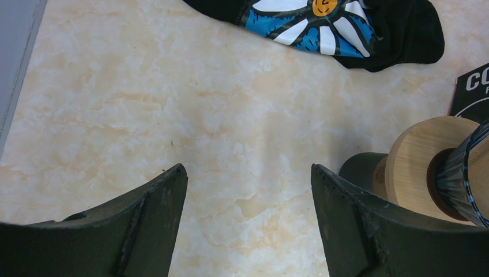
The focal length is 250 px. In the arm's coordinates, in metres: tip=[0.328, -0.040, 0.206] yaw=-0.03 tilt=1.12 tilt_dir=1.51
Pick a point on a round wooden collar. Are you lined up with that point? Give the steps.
Round wooden collar: at (439, 134)
Spot straight below the gripper: (239, 188)
Offset right in the image ≈ 0.170 m
Offset up in the image ≈ 0.040 m
Image right, in the arm's axes = (cos(yaw), sin(yaw)) = (cos(-0.03), sin(-0.03)) = (1.000, -0.030)
Image up, in the arm's axes = (-sin(yaw), cos(yaw)) = (0.030, 1.000)
Move = offset right · image right + offset up · image up = 0.170 · (1.000, -0.030) + 0.040 · (0.030, 1.000) = (0.171, 0.035) m
Goal = tip + move = (0.328, -0.040) + (0.171, 0.035) = (0.499, -0.005) m
Length of the move = √(0.171² + 0.035²) = 0.175 m
Lined up (within 0.02 m)? 0.175 ≥ 0.02, so no
